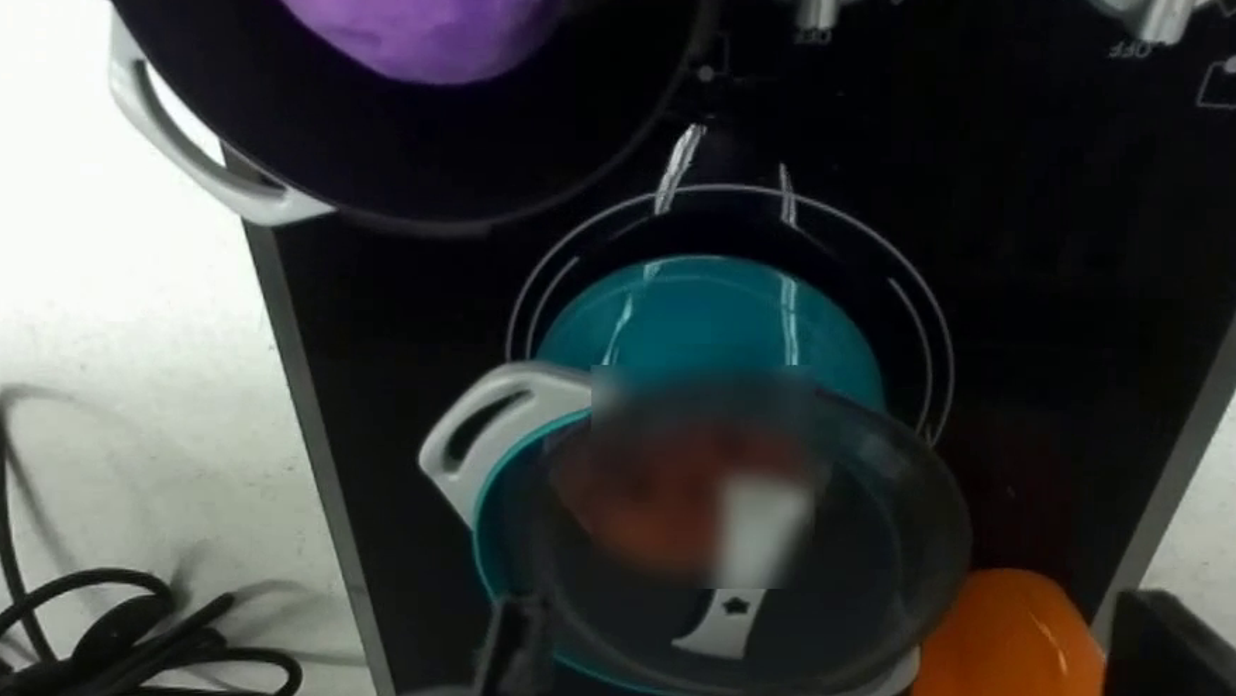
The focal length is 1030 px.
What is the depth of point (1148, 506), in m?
0.340
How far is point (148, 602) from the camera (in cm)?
44.8
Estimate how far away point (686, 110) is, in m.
0.274
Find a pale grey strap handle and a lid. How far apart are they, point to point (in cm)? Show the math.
Pale grey strap handle: at (266, 203), depth ≈ 22.4 cm
Lid: at (736, 527), depth ≈ 24.8 cm
Gap in the image plane ≈ 12.6 cm
Depth gap = 24.8 − 22.4 = 2.4 cm
Straight-line distance = √(gap in the image plane² + depth gap²) = √(12.6² + 2.4²) = 12.8 cm
